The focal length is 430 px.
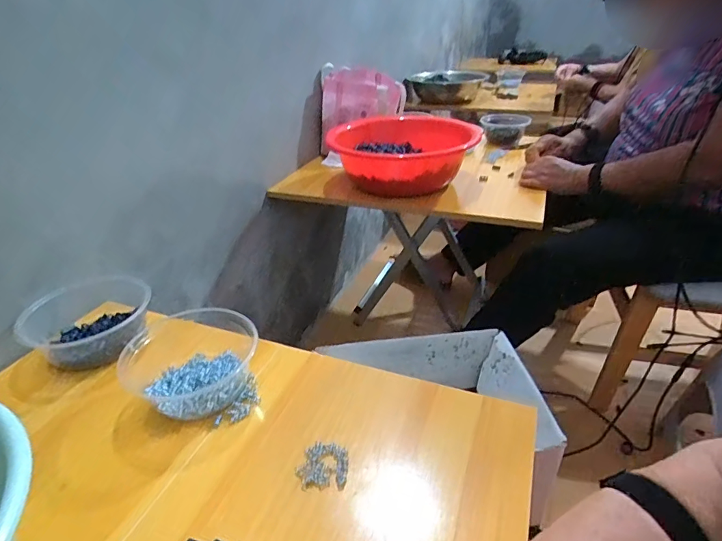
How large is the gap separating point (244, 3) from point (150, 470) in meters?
1.205

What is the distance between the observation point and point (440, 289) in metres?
1.520

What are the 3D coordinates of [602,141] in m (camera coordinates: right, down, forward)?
(0.563, -0.301, 1.013)

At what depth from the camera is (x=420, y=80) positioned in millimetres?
1795

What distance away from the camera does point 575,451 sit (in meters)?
0.949

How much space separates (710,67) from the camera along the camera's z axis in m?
0.714

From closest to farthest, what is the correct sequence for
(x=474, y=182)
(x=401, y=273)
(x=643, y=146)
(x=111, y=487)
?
1. (x=111, y=487)
2. (x=643, y=146)
3. (x=474, y=182)
4. (x=401, y=273)

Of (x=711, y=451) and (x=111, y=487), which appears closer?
(x=711, y=451)

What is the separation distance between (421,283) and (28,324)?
116.2 centimetres

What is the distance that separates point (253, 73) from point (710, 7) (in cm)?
98.4

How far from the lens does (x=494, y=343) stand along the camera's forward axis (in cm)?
87.1

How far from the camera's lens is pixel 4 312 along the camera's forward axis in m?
0.501

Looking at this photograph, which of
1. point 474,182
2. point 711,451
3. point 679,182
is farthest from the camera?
point 474,182

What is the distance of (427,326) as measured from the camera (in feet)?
4.533

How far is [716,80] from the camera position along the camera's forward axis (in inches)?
27.78

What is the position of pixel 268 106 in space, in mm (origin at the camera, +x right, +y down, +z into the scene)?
(-255, -451, 1194)

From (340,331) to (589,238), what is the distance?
2.450 feet

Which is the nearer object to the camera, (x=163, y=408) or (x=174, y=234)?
(x=163, y=408)

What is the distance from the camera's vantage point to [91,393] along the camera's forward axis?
0.489 m

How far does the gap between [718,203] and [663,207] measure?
0.081 meters

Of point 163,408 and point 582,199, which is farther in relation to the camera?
point 582,199

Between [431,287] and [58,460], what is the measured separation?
4.029 feet

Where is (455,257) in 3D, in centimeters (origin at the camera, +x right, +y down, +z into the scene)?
(30.7, -4.1, 141.5)
